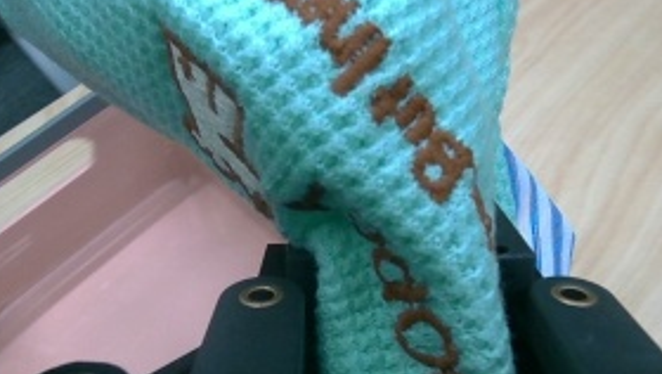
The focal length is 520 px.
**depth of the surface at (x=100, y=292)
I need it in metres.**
0.322 metres

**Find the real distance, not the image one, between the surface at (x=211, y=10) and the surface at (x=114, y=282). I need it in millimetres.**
297 millimetres

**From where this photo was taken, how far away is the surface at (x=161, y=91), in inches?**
3.4 inches

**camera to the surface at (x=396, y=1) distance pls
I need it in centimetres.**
6.3 centimetres

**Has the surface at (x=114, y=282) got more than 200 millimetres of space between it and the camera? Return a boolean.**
True

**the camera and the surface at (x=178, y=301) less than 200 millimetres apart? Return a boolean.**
False

